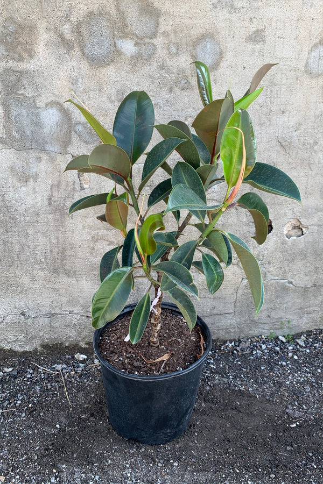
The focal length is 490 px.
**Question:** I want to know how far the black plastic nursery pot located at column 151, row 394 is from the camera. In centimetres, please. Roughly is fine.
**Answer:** approximately 124cm

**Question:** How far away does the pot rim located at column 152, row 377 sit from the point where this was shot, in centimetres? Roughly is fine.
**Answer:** approximately 120cm

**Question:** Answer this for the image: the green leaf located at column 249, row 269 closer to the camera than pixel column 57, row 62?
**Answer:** yes

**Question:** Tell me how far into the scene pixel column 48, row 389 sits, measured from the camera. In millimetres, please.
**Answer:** approximately 1506mm

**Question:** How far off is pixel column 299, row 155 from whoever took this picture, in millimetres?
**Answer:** approximately 1534mm

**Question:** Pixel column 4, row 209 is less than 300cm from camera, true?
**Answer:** yes

